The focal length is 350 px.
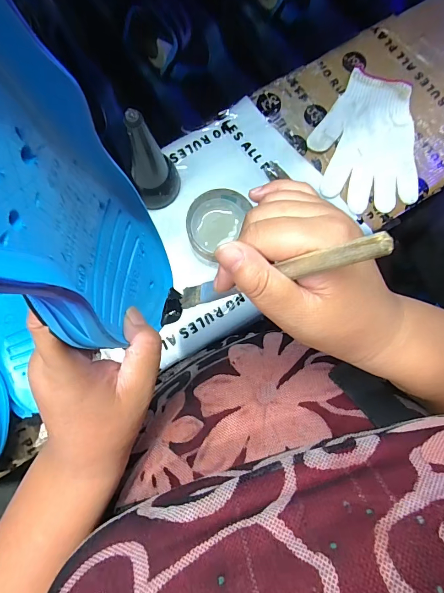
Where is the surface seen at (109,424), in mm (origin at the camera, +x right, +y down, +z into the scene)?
(-68, 77, 211)

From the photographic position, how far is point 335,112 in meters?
0.478

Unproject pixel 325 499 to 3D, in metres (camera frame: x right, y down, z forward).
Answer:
(0.048, 0.094, 0.161)

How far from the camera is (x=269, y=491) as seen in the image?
173mm

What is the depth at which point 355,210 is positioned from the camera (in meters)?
0.463

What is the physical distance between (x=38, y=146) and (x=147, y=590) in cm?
17.9

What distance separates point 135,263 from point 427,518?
205mm

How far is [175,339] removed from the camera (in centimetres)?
43.5

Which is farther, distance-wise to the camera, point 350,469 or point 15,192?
point 350,469

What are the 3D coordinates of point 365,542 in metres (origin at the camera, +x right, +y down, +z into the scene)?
(0.057, 0.098, 0.139)

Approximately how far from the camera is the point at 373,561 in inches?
5.28

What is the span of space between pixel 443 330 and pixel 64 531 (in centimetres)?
26.4

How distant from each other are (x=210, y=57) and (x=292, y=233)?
0.508 metres

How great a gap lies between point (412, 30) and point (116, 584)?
699 millimetres

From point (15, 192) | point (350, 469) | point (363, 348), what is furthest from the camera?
point (363, 348)

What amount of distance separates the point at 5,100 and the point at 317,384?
24.3 centimetres

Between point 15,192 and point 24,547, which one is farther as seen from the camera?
point 24,547

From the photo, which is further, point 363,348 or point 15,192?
point 363,348

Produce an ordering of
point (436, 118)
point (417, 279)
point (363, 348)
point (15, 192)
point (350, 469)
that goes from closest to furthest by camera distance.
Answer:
point (15, 192), point (350, 469), point (363, 348), point (436, 118), point (417, 279)

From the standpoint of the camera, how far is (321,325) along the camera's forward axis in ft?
0.613

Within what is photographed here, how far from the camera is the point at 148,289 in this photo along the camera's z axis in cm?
25.7

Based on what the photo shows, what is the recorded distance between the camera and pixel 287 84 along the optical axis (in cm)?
48.7

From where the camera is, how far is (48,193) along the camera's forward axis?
135 millimetres
